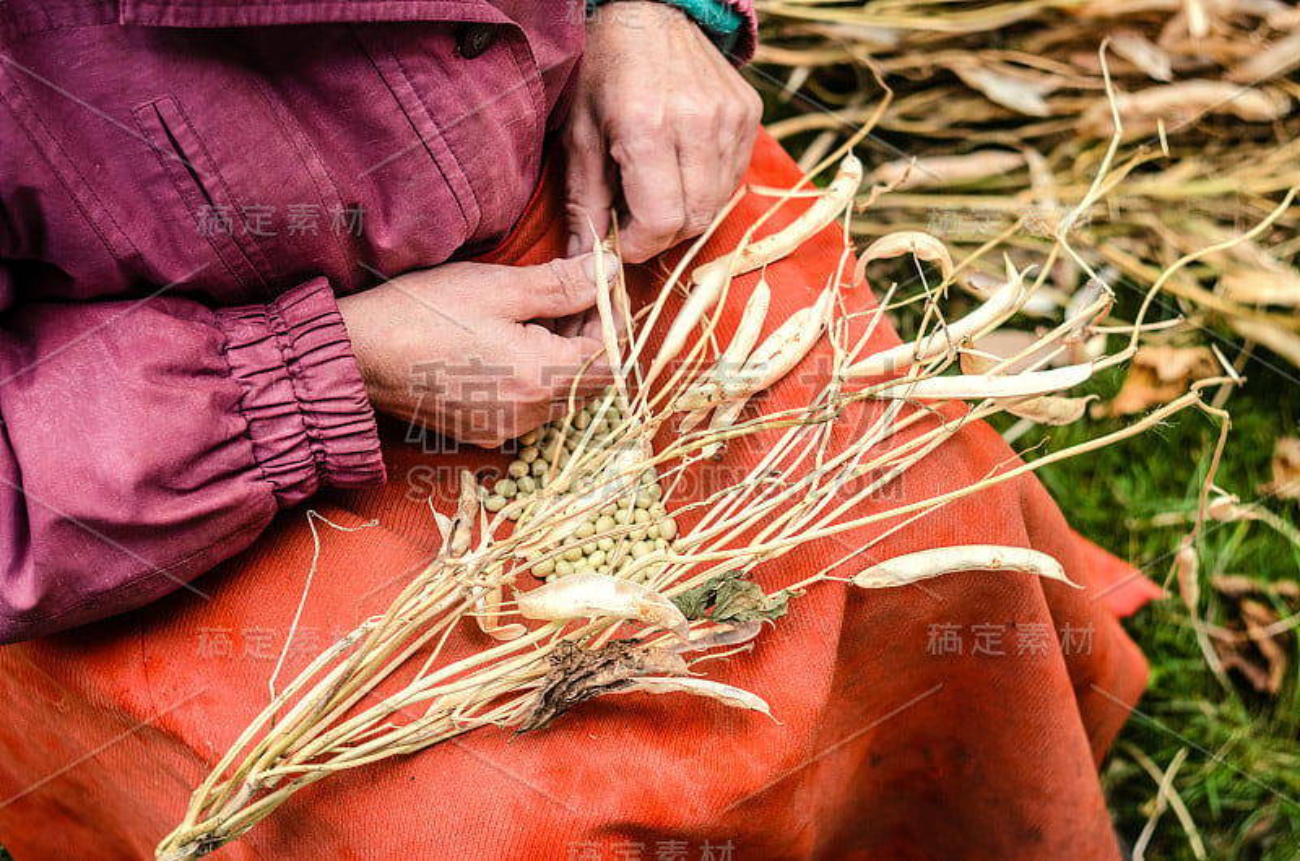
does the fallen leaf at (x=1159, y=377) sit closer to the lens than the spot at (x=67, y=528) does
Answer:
No.
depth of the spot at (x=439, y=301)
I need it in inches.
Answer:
Estimated at 23.8 inches.
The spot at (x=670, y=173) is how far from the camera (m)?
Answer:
The camera is 0.644 metres from the spot at (x=670, y=173).
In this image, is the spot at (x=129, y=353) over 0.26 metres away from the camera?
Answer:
Yes.
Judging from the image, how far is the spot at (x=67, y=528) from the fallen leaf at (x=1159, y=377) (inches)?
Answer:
That's roughly 28.4 inches.
